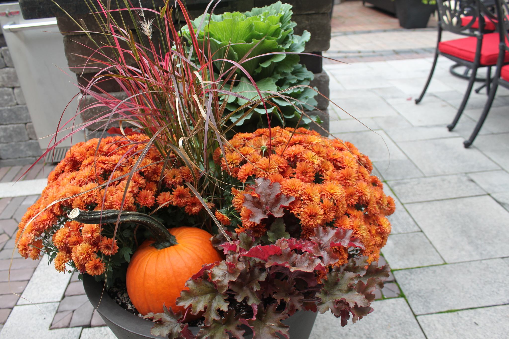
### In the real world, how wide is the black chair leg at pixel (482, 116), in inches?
I'd put it at 1.2in.

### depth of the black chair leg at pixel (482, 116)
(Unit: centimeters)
Its depth is about 286.2cm.

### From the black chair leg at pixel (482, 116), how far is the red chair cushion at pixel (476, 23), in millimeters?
About 1342mm apart.

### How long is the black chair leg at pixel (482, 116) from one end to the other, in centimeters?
40.9cm, roughly.

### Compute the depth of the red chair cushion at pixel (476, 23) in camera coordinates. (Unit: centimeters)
Its depth is about 385.0cm.

